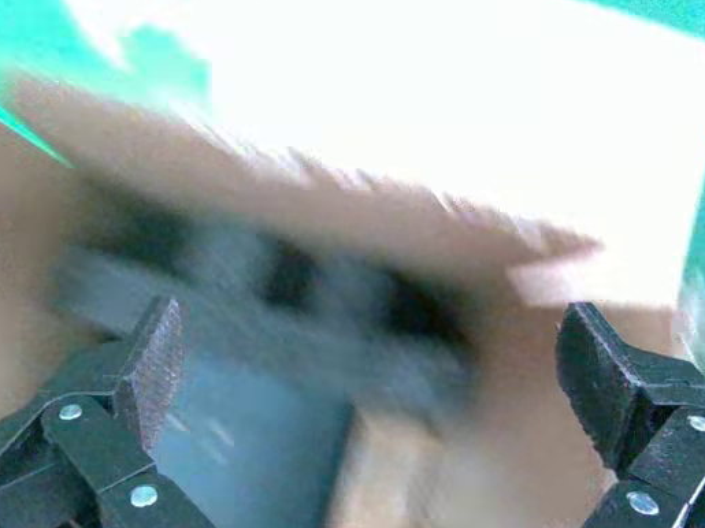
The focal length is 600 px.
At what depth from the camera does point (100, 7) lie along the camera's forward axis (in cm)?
36.6

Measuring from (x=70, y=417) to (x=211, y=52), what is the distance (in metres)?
0.316

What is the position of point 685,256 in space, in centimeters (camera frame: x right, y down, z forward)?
(21.3, -0.5, 38.6)

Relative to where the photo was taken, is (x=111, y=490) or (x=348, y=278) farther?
(x=348, y=278)

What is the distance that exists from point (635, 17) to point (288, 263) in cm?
27.1

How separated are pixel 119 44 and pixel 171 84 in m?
0.040

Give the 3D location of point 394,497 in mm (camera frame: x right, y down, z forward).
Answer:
(26, 145, 366)

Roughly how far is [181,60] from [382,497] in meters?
0.297

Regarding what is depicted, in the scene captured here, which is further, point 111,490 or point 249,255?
point 249,255

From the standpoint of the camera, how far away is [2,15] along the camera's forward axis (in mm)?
363

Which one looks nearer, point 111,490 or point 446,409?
point 111,490

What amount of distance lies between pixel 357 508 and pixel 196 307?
15.9 centimetres

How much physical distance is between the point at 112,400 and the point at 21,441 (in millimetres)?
16

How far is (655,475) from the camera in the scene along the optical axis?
88 millimetres

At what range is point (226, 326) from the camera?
13.68 inches

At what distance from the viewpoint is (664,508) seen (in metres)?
0.081

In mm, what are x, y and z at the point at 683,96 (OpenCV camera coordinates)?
(211, -107, 388)

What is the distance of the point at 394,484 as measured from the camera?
0.367 meters

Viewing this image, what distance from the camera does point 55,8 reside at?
1.197 feet

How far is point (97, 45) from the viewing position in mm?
366

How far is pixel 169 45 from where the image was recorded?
14.50 inches
